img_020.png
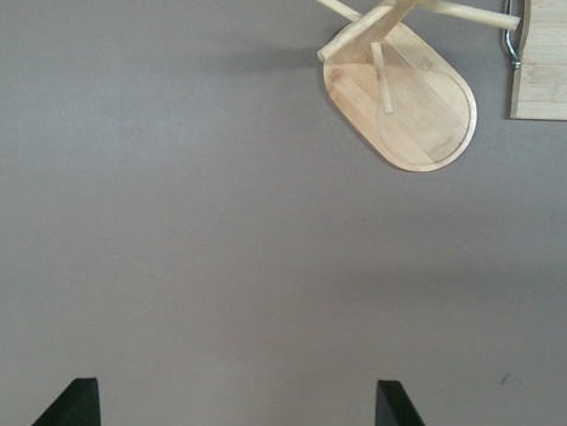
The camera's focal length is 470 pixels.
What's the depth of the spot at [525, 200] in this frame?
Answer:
635 millimeters
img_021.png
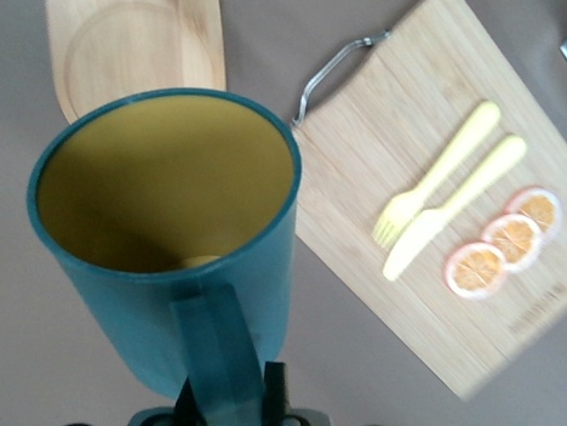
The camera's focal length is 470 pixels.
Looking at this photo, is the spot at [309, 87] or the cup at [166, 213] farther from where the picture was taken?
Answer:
The spot at [309, 87]
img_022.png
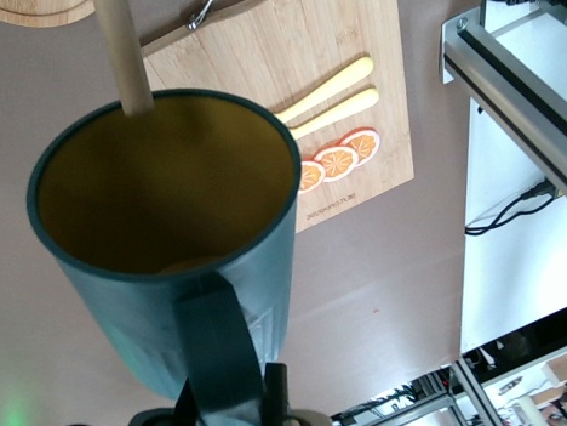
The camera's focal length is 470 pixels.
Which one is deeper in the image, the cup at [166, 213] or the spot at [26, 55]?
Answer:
The spot at [26, 55]
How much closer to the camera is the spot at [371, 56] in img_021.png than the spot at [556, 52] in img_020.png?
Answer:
195 millimeters
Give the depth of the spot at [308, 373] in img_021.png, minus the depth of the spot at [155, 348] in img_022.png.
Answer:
340 millimeters
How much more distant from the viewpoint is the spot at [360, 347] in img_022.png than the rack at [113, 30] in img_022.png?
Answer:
988 millimeters
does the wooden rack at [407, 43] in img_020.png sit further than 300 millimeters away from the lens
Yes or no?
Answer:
Yes
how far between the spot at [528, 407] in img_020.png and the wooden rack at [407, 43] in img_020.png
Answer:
532 millimeters
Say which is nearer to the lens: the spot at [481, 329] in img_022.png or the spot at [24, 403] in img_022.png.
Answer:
The spot at [24, 403] in img_022.png
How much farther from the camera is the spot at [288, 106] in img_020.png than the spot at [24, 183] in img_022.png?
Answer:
163 millimeters
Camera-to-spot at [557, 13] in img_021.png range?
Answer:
435 millimeters
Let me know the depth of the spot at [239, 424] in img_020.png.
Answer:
668 millimeters
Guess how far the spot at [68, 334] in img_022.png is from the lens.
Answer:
670 millimeters
